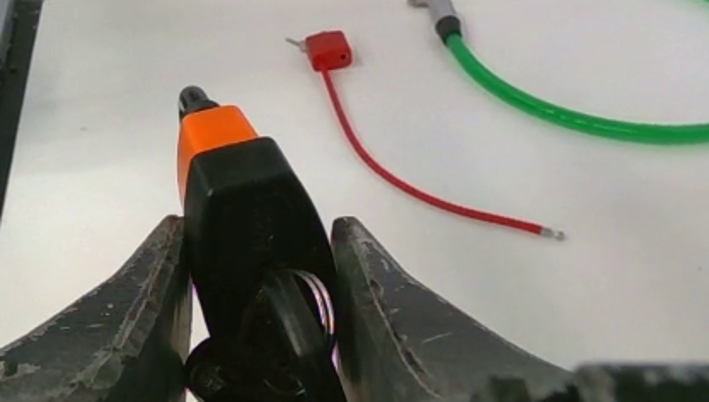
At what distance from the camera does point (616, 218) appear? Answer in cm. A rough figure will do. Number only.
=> 48
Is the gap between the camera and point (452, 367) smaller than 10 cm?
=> Yes.
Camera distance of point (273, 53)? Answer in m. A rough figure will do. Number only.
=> 0.62
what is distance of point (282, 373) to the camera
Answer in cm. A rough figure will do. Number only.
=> 11
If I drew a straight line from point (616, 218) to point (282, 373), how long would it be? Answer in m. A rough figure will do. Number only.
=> 0.41
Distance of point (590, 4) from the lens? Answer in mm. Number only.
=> 695
